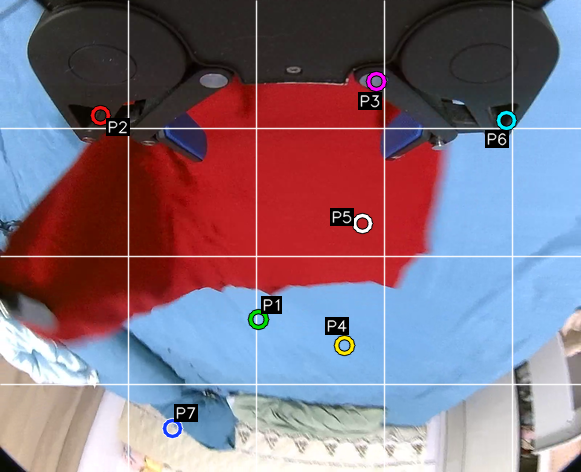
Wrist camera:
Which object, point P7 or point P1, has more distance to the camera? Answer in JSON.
{"estimate": "point P7"}
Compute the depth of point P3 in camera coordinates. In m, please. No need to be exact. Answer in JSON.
{"estimate_m": 0.06}
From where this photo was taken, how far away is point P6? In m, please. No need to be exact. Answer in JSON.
{"estimate_m": 0.07}
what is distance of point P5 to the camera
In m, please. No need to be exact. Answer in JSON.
{"estimate_m": 0.26}
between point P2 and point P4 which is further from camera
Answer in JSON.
{"estimate": "point P4"}
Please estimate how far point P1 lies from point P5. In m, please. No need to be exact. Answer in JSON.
{"estimate_m": 0.29}
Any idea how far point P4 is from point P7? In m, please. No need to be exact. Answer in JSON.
{"estimate_m": 1.48}
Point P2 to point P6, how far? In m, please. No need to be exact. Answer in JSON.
{"estimate_m": 0.14}
